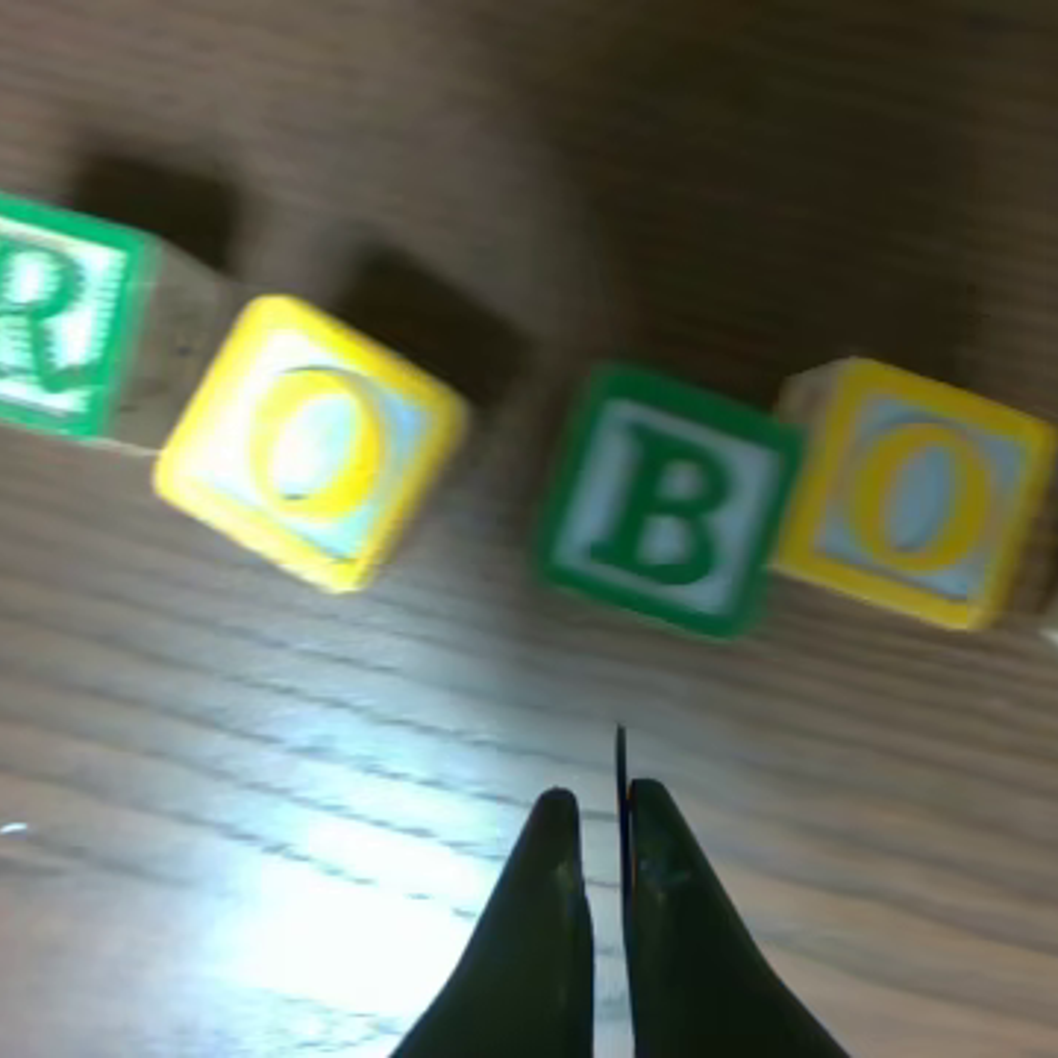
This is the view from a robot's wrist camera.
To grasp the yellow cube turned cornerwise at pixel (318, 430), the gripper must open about 0.031 meters.
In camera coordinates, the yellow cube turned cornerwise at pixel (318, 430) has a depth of 0.123 meters.
